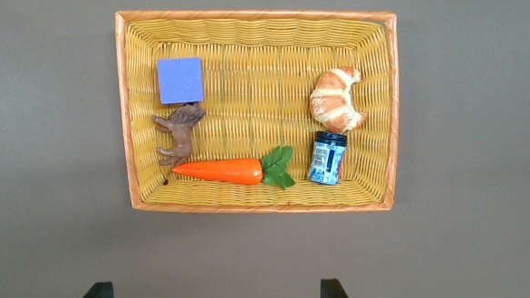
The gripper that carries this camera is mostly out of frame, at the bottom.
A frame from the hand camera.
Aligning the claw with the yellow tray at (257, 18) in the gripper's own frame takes 3.6 cm to the right and 21.4 cm up.
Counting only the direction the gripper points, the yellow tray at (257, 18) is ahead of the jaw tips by 34.7 cm.
